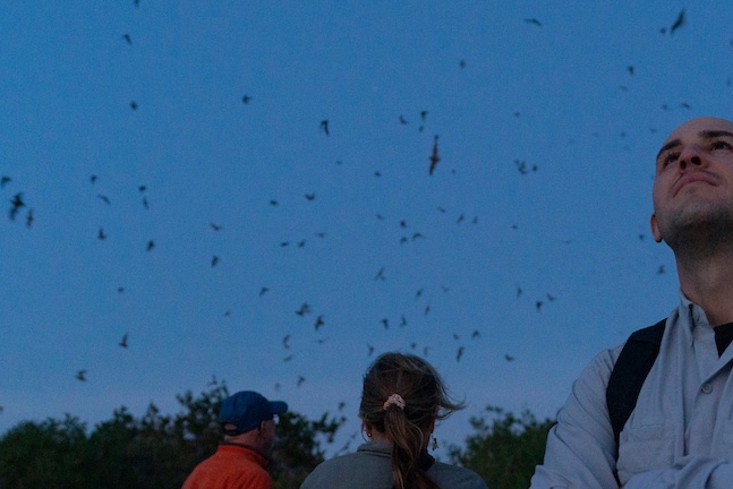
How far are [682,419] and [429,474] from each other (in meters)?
2.12

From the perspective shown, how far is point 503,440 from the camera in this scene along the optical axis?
26.4 meters

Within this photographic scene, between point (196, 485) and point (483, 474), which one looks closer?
point (196, 485)

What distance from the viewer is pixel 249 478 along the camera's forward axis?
6154 mm

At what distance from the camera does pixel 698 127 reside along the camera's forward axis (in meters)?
2.76

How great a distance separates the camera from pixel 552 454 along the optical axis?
2727 millimetres

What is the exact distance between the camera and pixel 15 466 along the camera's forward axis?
27187 mm

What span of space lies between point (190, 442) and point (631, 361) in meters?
29.3

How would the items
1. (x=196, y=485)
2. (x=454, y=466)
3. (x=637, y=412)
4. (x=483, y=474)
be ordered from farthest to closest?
(x=483, y=474)
(x=196, y=485)
(x=454, y=466)
(x=637, y=412)

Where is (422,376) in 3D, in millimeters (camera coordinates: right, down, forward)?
(229, 537, 4592)

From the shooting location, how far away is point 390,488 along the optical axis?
4.42 meters

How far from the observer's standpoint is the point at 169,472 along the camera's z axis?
1185 inches

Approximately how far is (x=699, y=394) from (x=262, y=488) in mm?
4027

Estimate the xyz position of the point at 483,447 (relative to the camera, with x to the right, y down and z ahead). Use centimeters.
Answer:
(278, 481, 2663)

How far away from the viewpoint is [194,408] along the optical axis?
3101cm

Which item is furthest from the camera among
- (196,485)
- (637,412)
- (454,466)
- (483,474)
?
(483,474)

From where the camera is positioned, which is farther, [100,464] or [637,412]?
[100,464]

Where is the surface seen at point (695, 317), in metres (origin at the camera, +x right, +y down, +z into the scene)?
(0.80, 0.18, 2.68)

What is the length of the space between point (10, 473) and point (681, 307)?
26.5 meters

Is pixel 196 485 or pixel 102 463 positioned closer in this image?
pixel 196 485

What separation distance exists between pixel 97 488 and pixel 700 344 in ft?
90.5

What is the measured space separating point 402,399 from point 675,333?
6.52 ft

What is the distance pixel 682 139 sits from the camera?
2.76 meters
